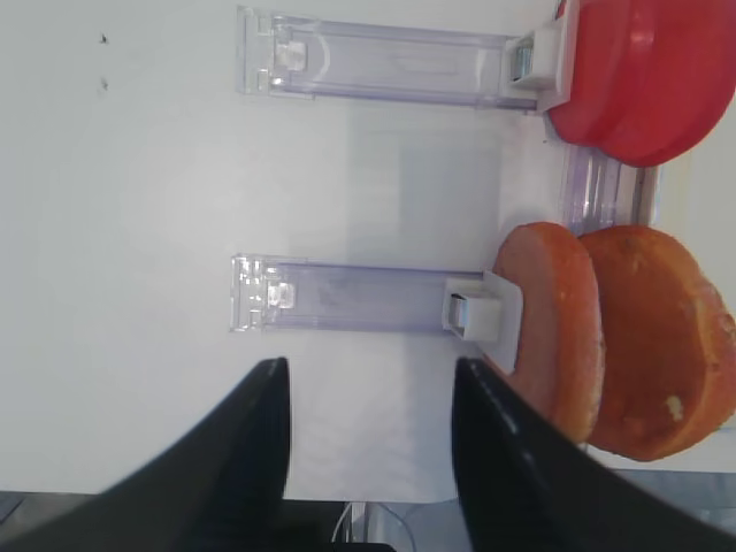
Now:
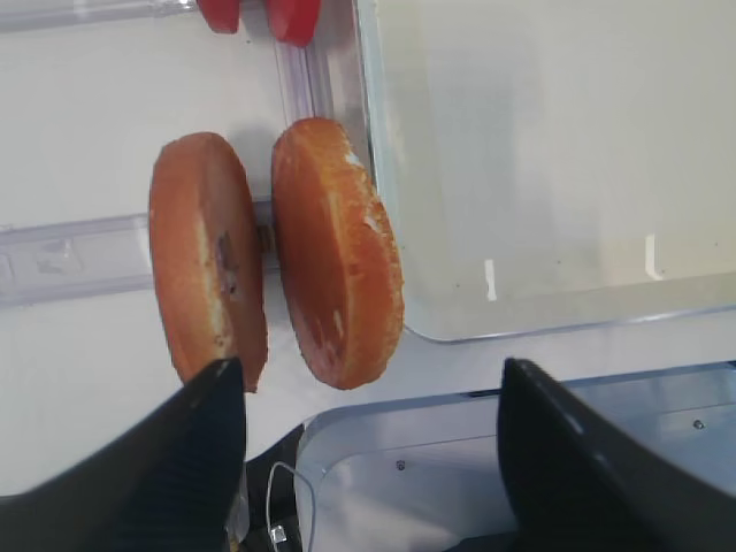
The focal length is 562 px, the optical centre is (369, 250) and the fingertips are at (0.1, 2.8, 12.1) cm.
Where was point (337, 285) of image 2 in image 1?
[689, 377]
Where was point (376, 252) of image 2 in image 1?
[730, 356]
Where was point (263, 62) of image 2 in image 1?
[552, 160]
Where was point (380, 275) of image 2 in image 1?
[731, 376]
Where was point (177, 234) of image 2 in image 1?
[582, 316]
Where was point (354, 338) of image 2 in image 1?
[693, 423]
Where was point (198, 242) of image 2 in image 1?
[596, 325]
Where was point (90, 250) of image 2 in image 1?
[371, 292]
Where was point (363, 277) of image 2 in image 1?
[720, 375]
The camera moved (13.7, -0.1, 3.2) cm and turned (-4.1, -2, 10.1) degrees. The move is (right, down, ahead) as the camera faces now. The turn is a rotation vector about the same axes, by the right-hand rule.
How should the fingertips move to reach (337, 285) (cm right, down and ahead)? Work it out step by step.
In image 1: (689, 377)
Lens distortion: small
Without the rotation = (689, 377) rotated by (4.1, 2, -10.1) degrees = (726, 278)
Disparity in x = 726 - 337 = 389 px
Pixels from centre = 726 - 369 = 357 px
Depth = (focal length * move right - pixels from centre * move ahead) / disparity = (562 * 13.7 - 357 * 3.2) / 389 = (7699.4 - 1142.4) / 389 = 6557 / 389 = 16.9 cm
Right of the camera = (x - centre x) * depth / focal length = (337 - 369) * 16.9 / 562 = -1.0 cm
Down from the camera = (y - centre y) * depth / focal length = (285 - 250) * 16.9 / 562 = 1.1 cm
Offset = (right, down, depth) - fingertips = (-1.0, 1.1, 16.9) - (0.1, 2.8, 12.1) = (-1.1, -1.7, 4.8) cm
Between the fingers? no
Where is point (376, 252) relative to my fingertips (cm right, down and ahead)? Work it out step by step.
In image 1: (730, 356)
Lens distortion: small
Without the rotation = (730, 356) rotated by (4.1, 2, -10.1) degrees = (765, 250)
Disparity in x = 765 - 376 = 389 px
Pixels from centre = 765 - 369 = 396 px
Depth = (focal length * move right - pixels from centre * move ahead) / disparity = (562 * 13.7 - 396 * 3.2) / 389 = (7699.4 - 1267.2) / 389 = 6432.2 / 389 = 16.5 cm
Right of the camera = (x - centre x) * depth / focal length = (376 - 369) * 16.5 / 562 = 0.2 cm
Down from the camera = (y - centre y) * depth / focal length = (252 - 250) * 16.5 / 562 = 0.1 cm
Offset = (right, down, depth) - fingertips = (0.2, 0.1, 16.5) - (0.1, 2.8, 12.1) = (0.1, -2.7, 4.4) cm
Between the fingers? no
